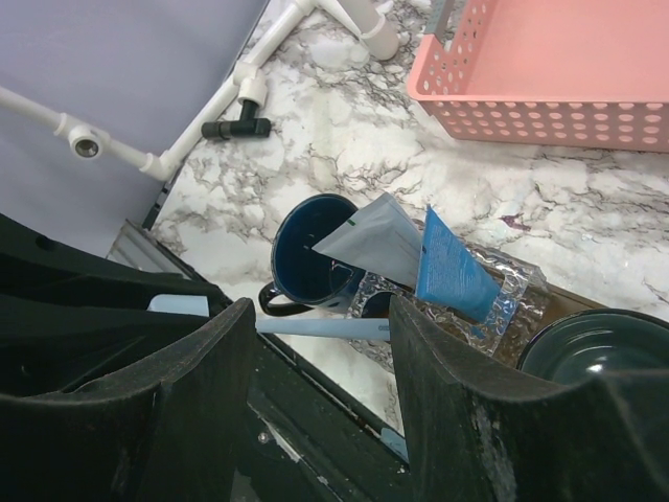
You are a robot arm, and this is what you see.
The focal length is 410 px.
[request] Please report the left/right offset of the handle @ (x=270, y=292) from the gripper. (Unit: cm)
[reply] Left: 5.0 centimeters
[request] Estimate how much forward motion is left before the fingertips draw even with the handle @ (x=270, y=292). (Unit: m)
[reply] 0.115 meters
